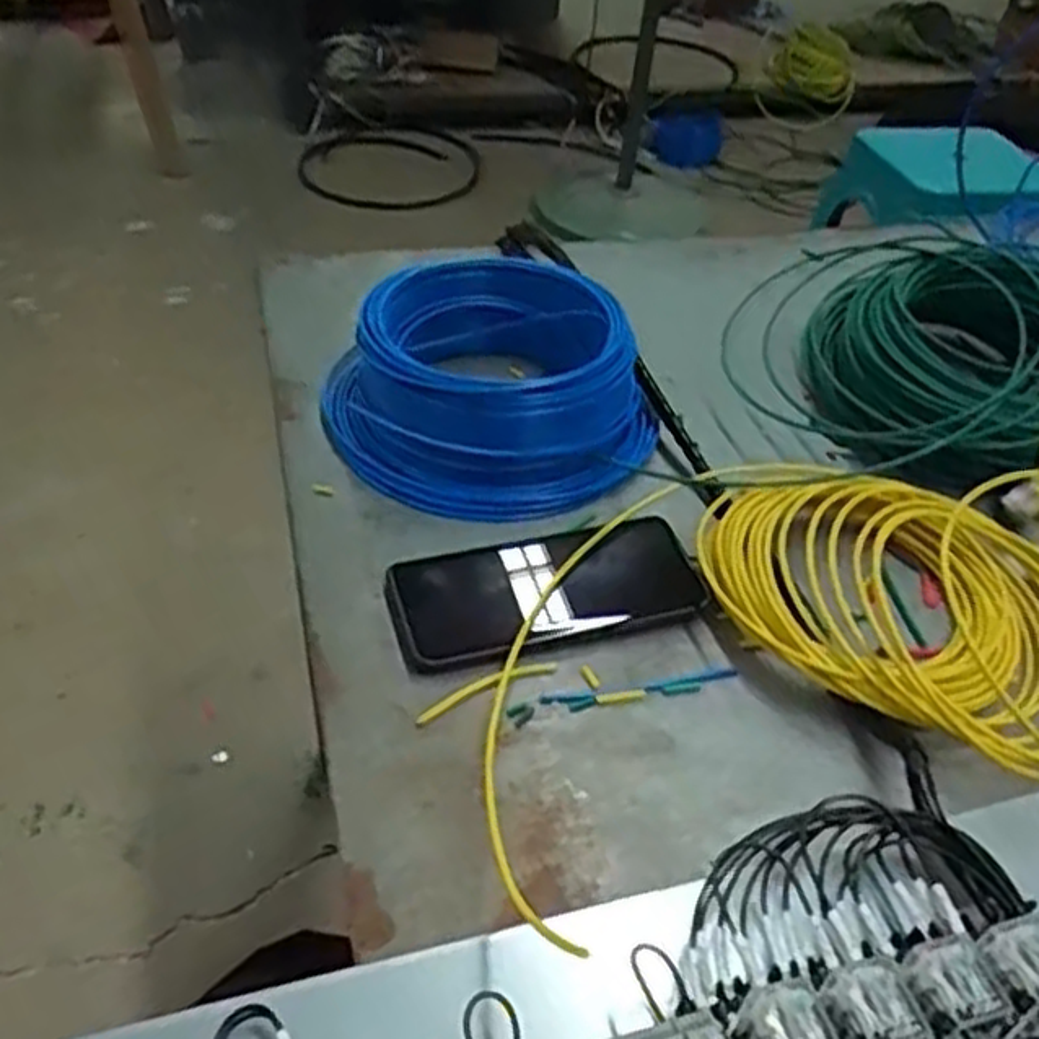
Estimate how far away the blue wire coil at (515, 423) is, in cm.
65.8
